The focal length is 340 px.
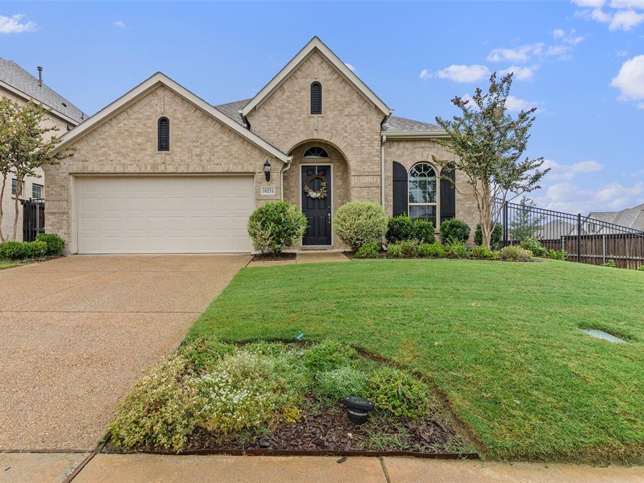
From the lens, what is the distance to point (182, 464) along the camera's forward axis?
2.28 meters

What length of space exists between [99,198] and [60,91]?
504 inches

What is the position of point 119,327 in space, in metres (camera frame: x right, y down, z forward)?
(-2.62, 1.11, 4.53)

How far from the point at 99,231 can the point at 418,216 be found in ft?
35.1

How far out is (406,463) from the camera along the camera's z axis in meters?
2.28

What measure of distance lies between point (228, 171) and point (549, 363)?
32.1 feet

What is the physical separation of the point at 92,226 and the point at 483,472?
12210mm

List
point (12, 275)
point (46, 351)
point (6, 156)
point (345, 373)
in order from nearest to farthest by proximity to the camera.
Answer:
point (345, 373) → point (46, 351) → point (12, 275) → point (6, 156)

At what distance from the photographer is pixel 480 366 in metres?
3.11

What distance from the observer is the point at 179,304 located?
546 cm

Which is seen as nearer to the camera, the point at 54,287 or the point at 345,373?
the point at 345,373

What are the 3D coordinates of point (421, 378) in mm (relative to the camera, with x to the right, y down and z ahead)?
(889, 1215, 3038)

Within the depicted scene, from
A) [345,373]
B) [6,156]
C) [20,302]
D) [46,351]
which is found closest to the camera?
[345,373]

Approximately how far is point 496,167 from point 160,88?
1036cm

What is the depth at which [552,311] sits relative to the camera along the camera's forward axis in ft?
14.5

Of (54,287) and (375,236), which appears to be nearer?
(54,287)

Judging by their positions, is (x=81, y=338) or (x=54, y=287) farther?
(x=54, y=287)

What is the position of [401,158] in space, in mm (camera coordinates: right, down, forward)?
(2899, -3040, 12475)

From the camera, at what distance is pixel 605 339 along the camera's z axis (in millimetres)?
3665

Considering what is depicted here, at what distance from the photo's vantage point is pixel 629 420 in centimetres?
256

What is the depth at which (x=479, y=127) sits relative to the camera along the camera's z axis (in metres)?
9.79

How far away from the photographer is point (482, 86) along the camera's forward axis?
9872 mm

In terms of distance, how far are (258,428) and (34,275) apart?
25.9 ft
